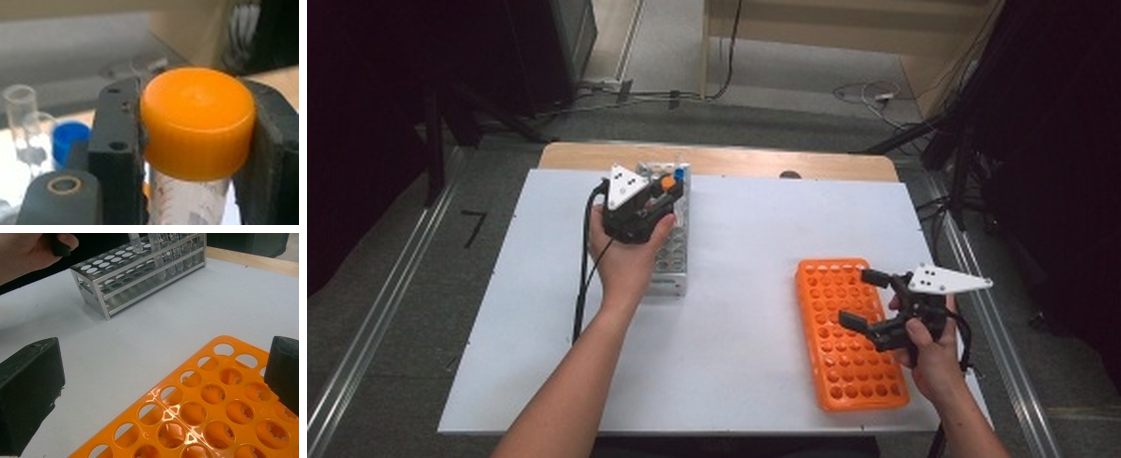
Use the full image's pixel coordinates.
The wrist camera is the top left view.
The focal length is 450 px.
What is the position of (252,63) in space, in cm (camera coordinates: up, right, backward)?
(17.1, 35.5, -155.5)

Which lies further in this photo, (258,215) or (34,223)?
(258,215)

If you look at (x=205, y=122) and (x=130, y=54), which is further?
(x=130, y=54)

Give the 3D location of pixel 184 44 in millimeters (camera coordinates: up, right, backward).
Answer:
(322, 164, -2123)

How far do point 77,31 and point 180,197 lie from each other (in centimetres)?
229.7

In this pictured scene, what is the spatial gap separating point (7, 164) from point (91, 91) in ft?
5.208

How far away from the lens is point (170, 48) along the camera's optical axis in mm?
2240

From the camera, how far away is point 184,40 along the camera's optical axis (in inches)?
83.36

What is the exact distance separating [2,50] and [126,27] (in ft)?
2.310

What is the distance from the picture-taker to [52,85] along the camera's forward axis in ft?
5.962

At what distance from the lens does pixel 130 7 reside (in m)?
1.692

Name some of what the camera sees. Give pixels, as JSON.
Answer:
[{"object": "blue-capped tube", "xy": [71, 141]}]

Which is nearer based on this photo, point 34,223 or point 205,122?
point 34,223

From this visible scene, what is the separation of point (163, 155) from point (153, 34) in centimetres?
231.9

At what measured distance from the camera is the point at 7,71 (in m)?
1.878

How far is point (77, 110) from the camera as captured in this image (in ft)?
5.499

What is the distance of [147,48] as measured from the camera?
2.245 m

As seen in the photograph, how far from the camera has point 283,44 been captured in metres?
1.490
